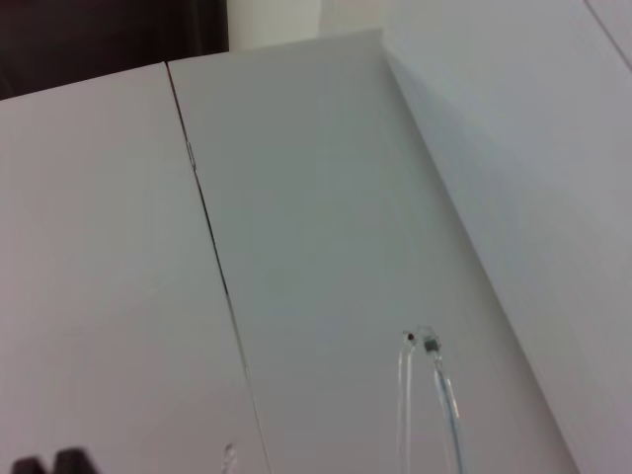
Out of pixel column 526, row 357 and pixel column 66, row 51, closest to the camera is pixel column 526, row 357.
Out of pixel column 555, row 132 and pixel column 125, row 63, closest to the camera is pixel column 555, row 132.
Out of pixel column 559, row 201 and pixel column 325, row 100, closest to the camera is pixel column 559, row 201.
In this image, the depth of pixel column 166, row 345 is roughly 764 mm.
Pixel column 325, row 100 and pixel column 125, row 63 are 2245 mm apart.
